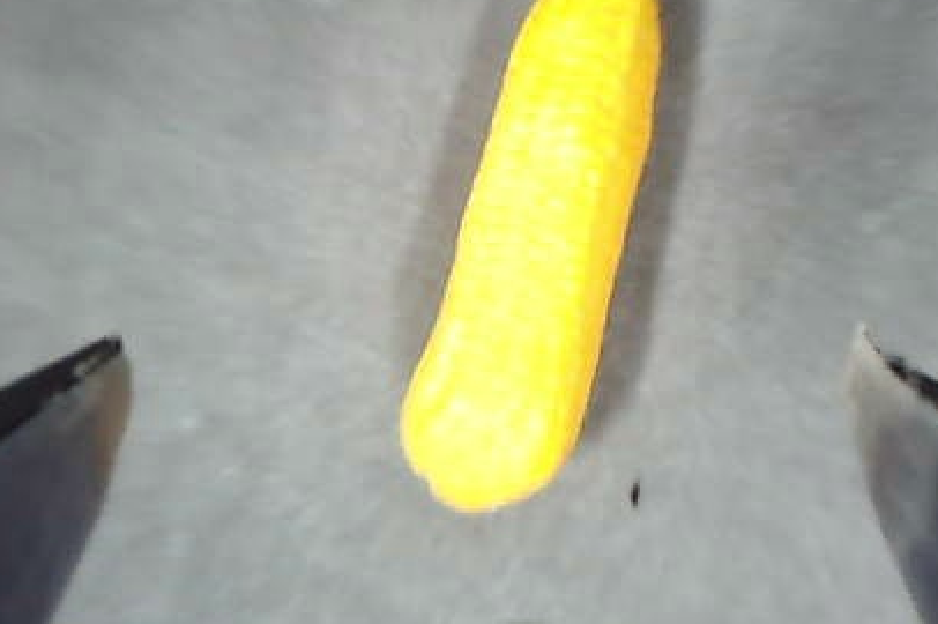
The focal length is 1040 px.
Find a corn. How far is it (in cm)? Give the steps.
Position in the image: (539, 227)
Opposite edges: (464, 208), (623, 257)
Size in the image = √((623 − 464)² + (257 − 208)²) = 166 px
Actual size ≈ 4.0 cm
Depth = focal length × actual size ÷ size in the image = 1040 × 4.0 ÷ 166 = 25.1 cm
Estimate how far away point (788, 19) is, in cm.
26.5
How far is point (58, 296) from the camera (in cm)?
30.8
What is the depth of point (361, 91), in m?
0.292
